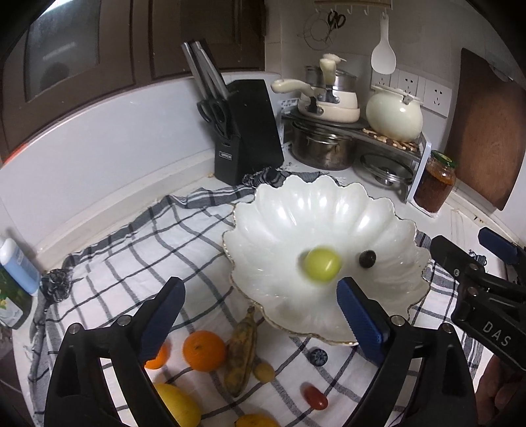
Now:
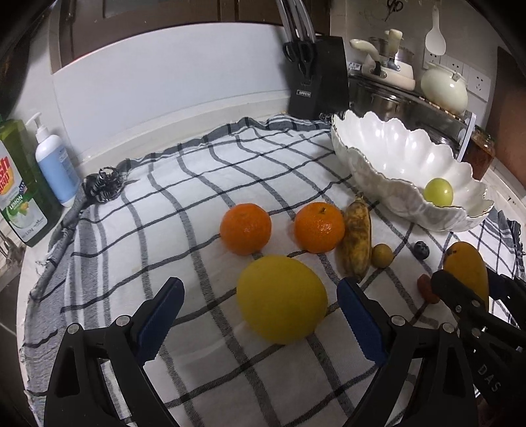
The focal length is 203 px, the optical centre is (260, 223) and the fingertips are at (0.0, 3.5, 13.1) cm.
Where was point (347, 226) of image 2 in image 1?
[228, 351]
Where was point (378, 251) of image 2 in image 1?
[259, 368]
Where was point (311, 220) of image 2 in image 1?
[189, 354]
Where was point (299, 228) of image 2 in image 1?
[185, 354]
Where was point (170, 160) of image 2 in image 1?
[101, 260]
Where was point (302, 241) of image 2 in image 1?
[189, 363]
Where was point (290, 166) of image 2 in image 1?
[197, 265]
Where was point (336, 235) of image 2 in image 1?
[213, 363]
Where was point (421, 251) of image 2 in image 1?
[314, 362]
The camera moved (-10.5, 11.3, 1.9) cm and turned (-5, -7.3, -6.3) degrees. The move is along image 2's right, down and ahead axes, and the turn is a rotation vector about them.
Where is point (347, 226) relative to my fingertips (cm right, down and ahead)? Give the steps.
Match in image 1: (228, 351)
Lens distortion: too large to triangulate
Depth ≈ 17.8 cm
Right of the camera ≈ 8.2 cm
Down from the camera ≈ 0.3 cm
Offset = (right, down, depth) − fingertips = (8.2, 0.3, 17.8) − (0.0, 3.5, 13.1) = (8.2, -3.2, 4.7) cm
Between the fingers? no
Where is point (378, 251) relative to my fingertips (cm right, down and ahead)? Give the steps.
Match in image 1: (259, 368)
Lens distortion: too large to triangulate
Depth ≈ 16.1 cm
Right of the camera ≈ 10.7 cm
Down from the camera ≈ 2.6 cm
Offset = (right, down, depth) − fingertips = (10.7, 2.6, 16.1) − (0.0, 3.5, 13.1) = (10.7, -0.9, 3.0) cm
Between the fingers? no
